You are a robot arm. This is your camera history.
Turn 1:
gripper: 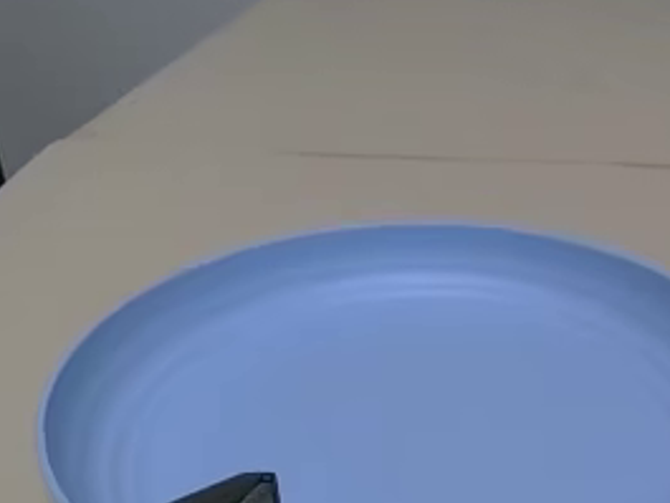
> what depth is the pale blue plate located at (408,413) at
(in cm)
27.7cm
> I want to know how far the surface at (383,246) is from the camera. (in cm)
34.7cm
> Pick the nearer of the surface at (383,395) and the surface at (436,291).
the surface at (383,395)
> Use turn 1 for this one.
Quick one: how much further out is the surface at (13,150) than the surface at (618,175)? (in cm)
126.7cm
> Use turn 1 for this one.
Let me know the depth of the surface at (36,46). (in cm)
161.0cm
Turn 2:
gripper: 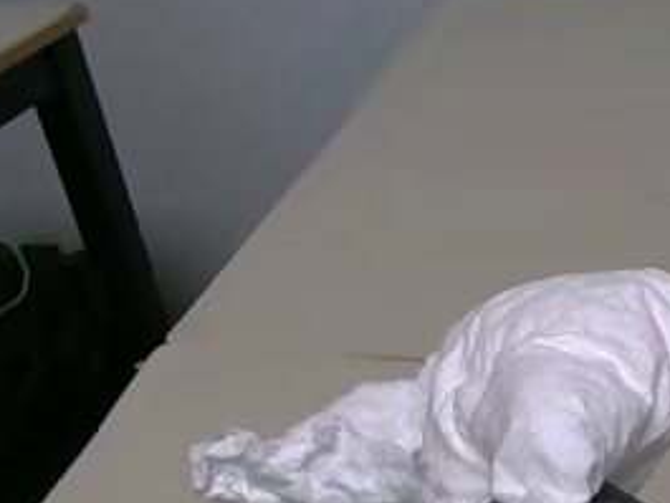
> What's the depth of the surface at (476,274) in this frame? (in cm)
49.2cm
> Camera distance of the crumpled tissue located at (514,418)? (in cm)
10.6cm
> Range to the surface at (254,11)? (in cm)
147.1cm
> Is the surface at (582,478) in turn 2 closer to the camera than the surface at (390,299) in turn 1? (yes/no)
yes
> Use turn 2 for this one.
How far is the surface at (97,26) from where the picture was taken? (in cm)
157.2cm
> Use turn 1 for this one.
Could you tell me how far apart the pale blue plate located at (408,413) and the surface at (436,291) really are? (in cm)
6.7cm
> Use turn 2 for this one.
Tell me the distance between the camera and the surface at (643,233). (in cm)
49.7cm
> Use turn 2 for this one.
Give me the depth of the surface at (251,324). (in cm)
48.8cm
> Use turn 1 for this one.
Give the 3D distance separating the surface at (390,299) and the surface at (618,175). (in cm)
16.5cm
